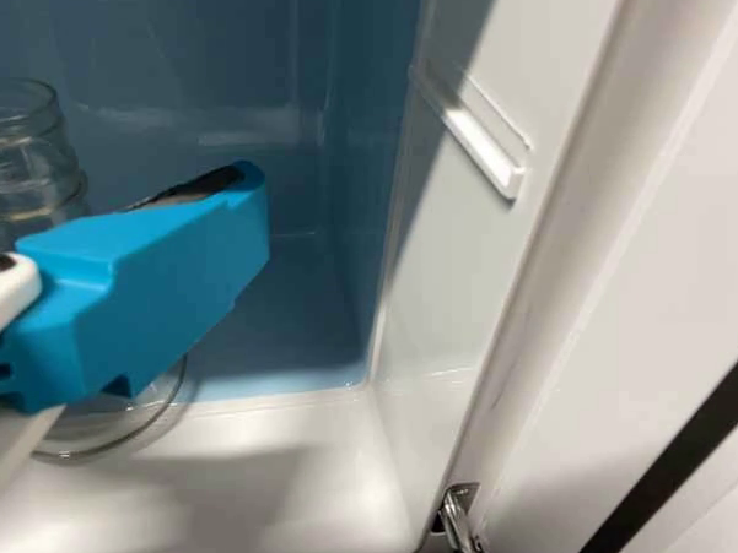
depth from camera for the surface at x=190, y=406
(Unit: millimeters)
Somewhere near 239 millimeters.
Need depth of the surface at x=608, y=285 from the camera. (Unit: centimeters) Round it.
Approximately 12 centimeters.
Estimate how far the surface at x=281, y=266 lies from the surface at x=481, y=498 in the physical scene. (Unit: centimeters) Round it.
Just about 18 centimeters.
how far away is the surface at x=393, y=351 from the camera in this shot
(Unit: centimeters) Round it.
The depth is 22 centimeters.
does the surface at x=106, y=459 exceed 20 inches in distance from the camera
no
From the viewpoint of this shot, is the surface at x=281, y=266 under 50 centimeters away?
yes
